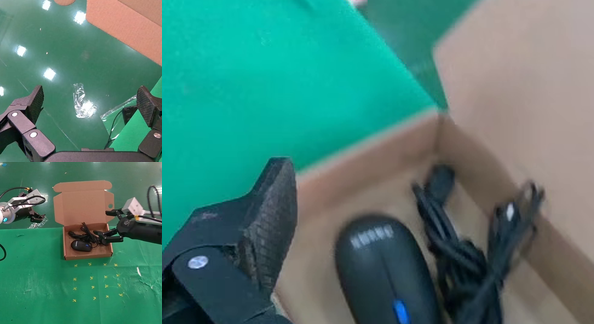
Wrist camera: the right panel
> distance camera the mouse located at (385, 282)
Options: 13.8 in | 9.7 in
13.8 in
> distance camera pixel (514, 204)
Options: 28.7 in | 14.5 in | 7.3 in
14.5 in
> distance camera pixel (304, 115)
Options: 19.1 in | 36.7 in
19.1 in
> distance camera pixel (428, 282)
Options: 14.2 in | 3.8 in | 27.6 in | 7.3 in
14.2 in
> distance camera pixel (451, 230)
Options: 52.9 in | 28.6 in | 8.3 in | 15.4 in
15.4 in
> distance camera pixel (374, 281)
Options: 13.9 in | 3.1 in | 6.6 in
13.9 in
